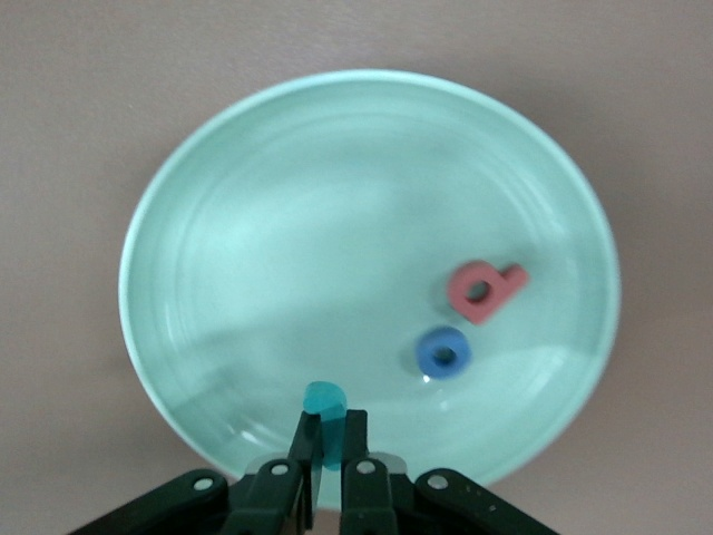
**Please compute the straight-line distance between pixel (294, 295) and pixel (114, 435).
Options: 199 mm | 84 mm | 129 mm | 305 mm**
129 mm

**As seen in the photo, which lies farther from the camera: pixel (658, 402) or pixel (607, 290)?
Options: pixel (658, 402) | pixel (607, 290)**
pixel (658, 402)

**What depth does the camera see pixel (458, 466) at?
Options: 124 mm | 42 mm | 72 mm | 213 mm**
213 mm

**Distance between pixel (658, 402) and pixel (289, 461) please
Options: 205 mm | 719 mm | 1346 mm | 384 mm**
205 mm

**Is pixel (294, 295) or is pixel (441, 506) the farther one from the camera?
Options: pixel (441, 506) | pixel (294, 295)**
pixel (294, 295)

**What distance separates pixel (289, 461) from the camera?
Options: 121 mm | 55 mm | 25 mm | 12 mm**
121 mm

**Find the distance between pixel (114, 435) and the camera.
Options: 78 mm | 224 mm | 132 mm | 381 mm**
224 mm

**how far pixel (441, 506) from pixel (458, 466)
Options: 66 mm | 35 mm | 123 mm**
123 mm

